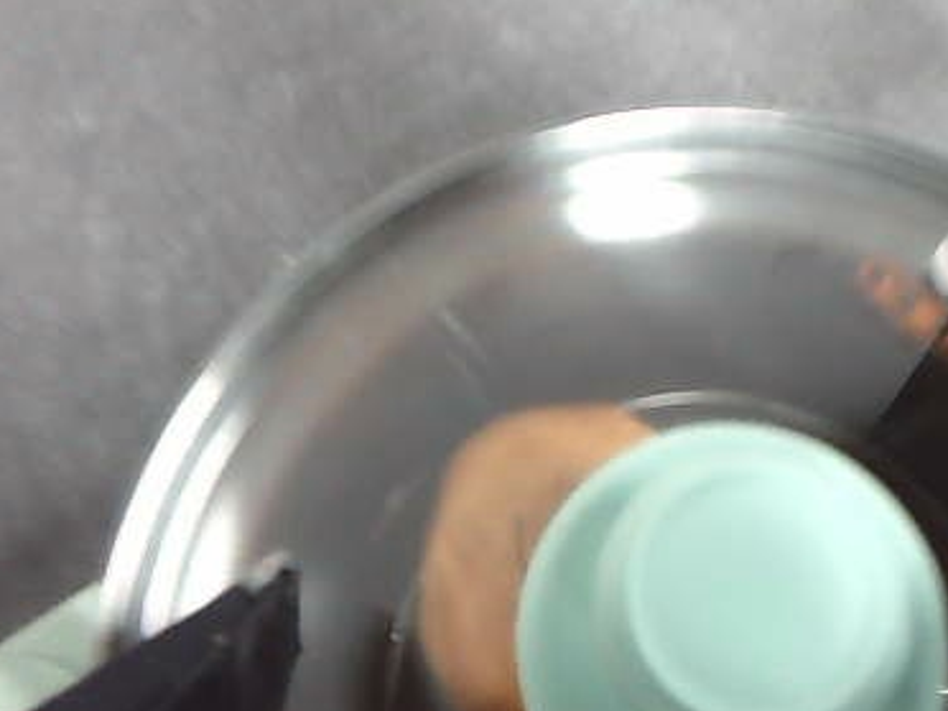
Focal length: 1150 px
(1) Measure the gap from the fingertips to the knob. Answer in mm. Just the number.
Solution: 13
